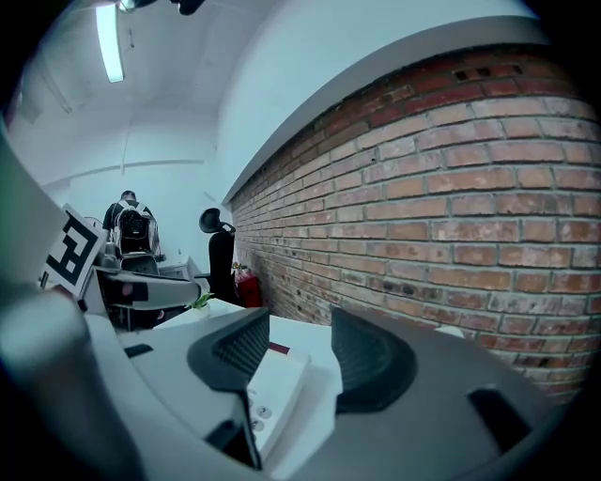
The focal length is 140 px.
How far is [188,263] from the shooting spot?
56.74 inches

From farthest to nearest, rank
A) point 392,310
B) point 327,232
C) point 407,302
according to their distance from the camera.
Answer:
point 327,232
point 392,310
point 407,302

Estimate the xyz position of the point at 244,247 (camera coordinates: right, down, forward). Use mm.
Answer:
(-643, 88, 1583)

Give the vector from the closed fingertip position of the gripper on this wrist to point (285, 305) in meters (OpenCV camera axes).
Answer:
(-0.103, 0.429, 0.874)

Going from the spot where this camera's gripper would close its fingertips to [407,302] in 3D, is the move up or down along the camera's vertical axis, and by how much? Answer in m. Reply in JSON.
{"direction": "down", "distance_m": 0.137}

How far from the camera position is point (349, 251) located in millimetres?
495

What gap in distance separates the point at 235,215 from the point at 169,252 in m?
1.06

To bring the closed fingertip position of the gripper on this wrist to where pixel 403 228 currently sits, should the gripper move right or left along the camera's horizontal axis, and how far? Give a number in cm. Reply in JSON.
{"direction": "right", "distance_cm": 29.3}

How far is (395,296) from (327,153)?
56.5cm

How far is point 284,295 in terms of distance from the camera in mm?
960

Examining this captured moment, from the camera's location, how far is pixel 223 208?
6.227ft

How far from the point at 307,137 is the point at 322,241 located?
481mm

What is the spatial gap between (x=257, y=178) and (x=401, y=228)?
103.7 centimetres

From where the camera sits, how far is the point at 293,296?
2.821 feet

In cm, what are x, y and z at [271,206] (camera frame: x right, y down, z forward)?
(-18.6, -22.3, 91.3)

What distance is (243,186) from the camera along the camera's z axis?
1344 mm

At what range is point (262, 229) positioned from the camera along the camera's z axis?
109.4cm

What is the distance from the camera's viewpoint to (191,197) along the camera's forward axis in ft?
5.51

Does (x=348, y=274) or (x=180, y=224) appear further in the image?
(x=180, y=224)

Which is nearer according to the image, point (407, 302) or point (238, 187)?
point (407, 302)

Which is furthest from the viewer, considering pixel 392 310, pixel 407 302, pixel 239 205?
pixel 239 205

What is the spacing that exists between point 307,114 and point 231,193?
4.047 ft

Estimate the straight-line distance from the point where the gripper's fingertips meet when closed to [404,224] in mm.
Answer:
387

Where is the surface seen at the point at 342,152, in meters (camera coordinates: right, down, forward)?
(0.152, -0.314, 0.453)

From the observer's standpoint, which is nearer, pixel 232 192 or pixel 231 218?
pixel 232 192

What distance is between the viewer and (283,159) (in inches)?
29.15

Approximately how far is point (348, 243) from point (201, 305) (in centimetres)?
52.5
